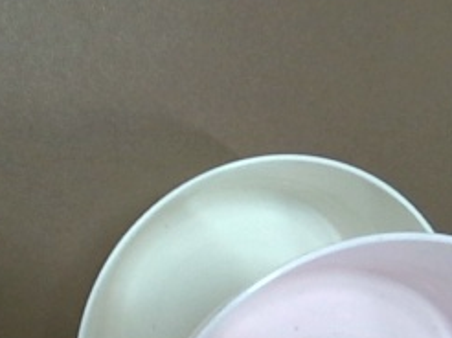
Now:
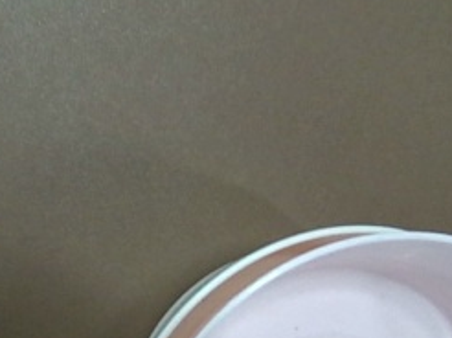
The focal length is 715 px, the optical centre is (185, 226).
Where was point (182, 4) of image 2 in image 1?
out of view
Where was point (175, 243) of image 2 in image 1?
[139, 180]
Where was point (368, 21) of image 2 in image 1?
out of view
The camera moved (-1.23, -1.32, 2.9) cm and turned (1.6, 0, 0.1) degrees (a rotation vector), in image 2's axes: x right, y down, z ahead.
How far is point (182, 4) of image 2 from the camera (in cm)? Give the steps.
Same point in image 1: out of view, so can't triangulate
Depth ~ 19.8 cm
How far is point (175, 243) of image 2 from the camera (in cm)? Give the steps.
Same point in image 1: (139, 180)
Lens distortion: small
Without the rotation = (139, 180) rotated by (-1.6, 0, -0.1) degrees = (139, 200)
Shift in y = 200 - 243 = -43 px
Pixels from centre = 200 - 226 = -26 px
Depth = (focal length * move down - pixels from centre * move ahead) / shift = (715 * (-1.32) - (-26) * 2.9) / (-43) = (-943.8 - (-75.4)) / (-43) = -868.4 / (-43) = 20.2 cm
